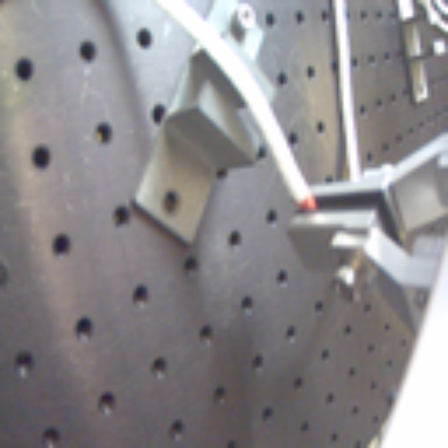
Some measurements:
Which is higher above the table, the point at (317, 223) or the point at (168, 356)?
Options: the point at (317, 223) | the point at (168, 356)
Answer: the point at (317, 223)
